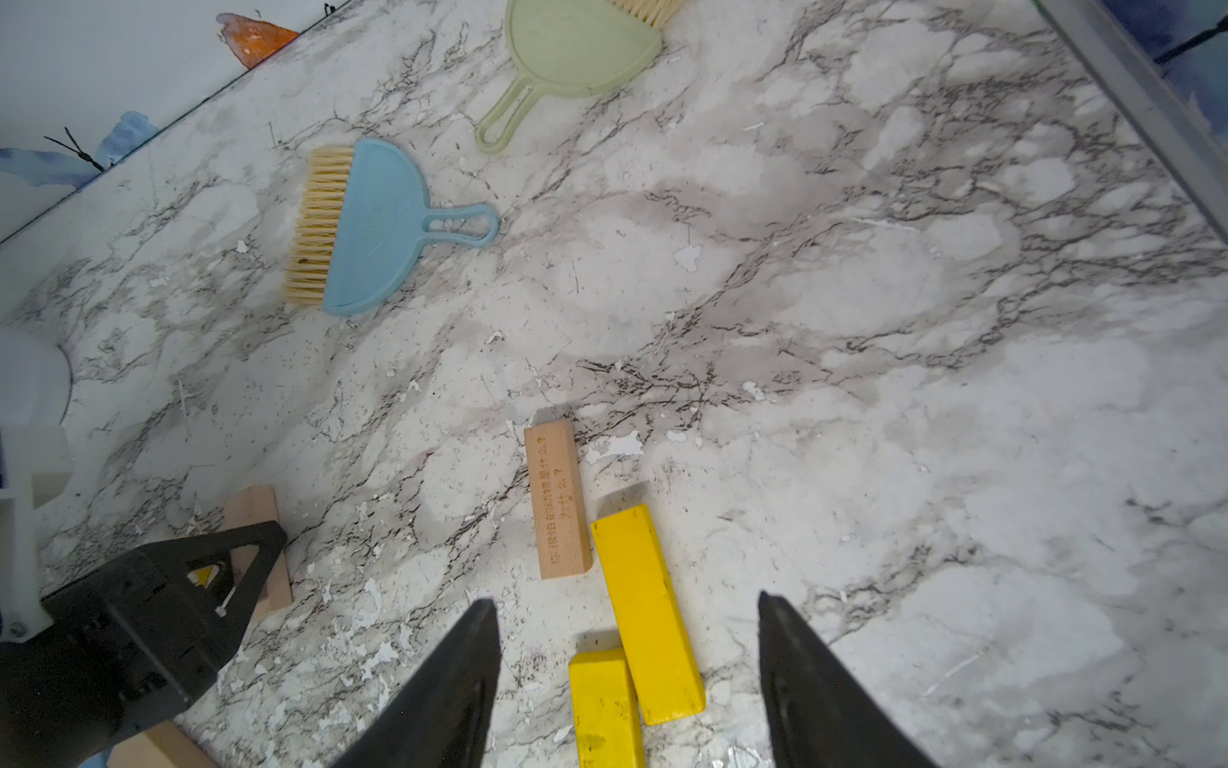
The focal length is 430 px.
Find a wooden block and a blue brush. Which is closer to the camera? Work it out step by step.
Wooden block: at (565, 550), depth ≈ 22.6 cm
Blue brush: at (364, 233), depth ≈ 29.7 cm
Depths: 22.6 < 29.7
Closer: wooden block
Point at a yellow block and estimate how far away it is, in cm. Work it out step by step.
Location: (637, 582)
Endpoints: (617, 624), (677, 607)
Size in the image = √((677 − 617)² + (624 − 607)²) = 62 px
True size ≈ 3.1 cm
Depth = focal length × true size ÷ size in the image = 430 × 3.1 ÷ 62 = 21.5 cm
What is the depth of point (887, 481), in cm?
21.0
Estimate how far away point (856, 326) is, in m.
0.224
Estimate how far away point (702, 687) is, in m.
0.206
